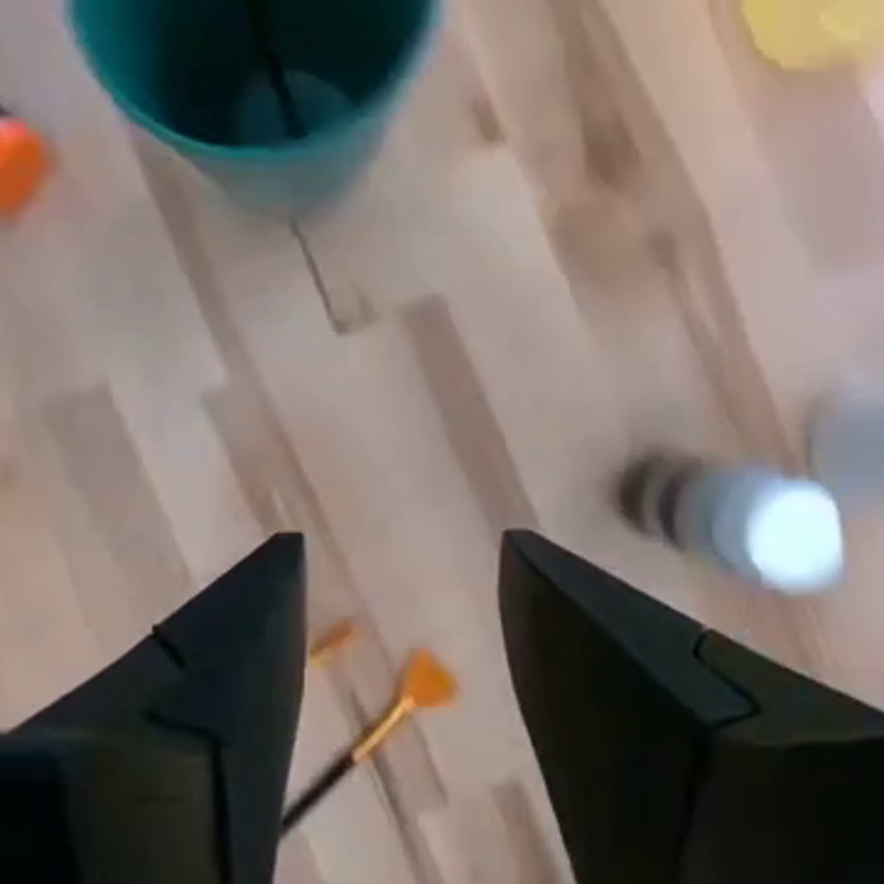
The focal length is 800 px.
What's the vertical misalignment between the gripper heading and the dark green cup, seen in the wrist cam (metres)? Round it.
That's 0.07 meters up, gripper frame.

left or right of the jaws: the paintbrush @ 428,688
Right, that's it.

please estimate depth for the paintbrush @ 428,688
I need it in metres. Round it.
Roughly 0.31 meters from the viewpoint.

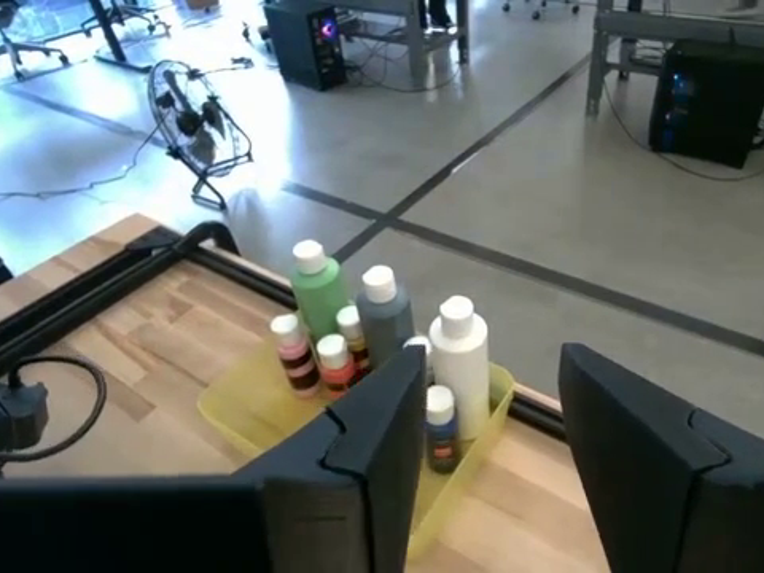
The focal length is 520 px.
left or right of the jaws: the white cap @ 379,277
Left, that's it.

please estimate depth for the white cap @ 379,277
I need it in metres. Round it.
Roughly 0.46 meters from the viewpoint.

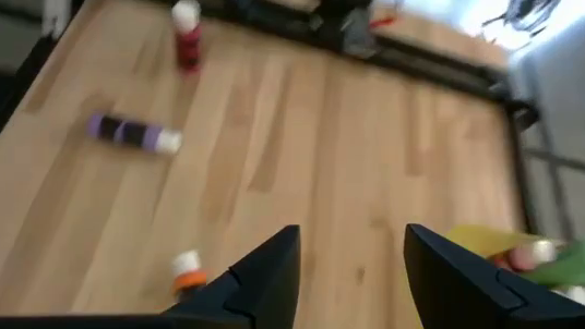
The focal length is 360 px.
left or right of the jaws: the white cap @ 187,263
Left, that's it.

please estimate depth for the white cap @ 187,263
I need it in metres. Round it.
Roughly 0.37 meters from the viewpoint.

